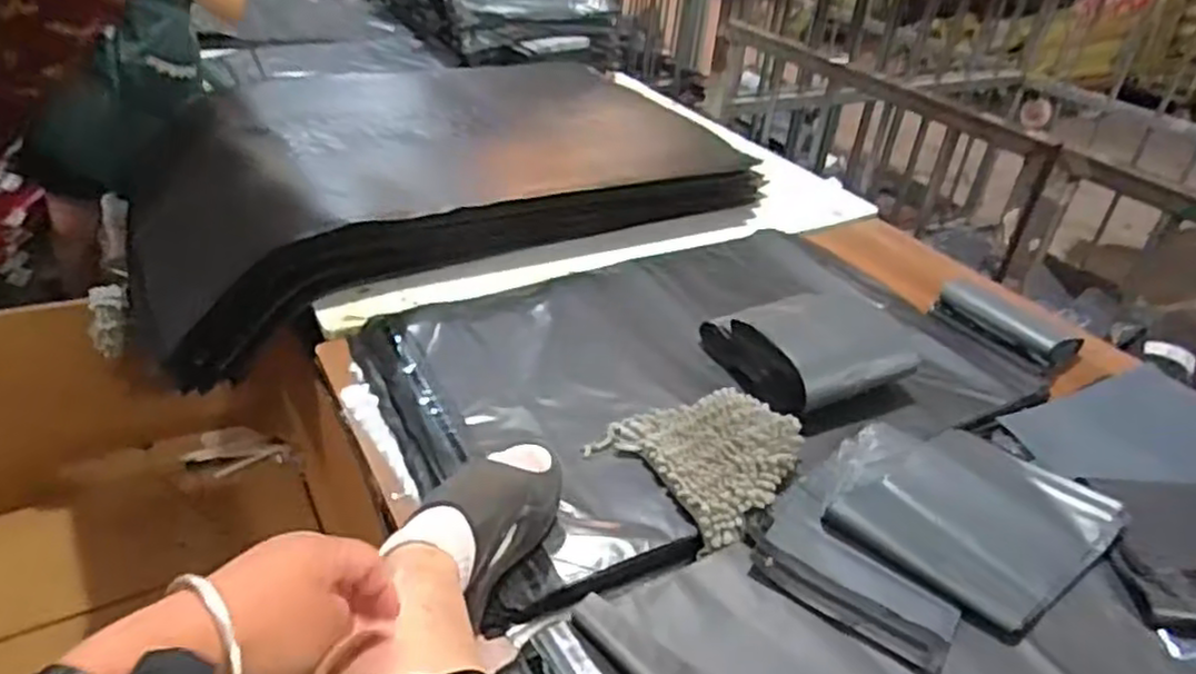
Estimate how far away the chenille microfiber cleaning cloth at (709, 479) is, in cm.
94.5
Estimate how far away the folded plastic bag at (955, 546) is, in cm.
90.4
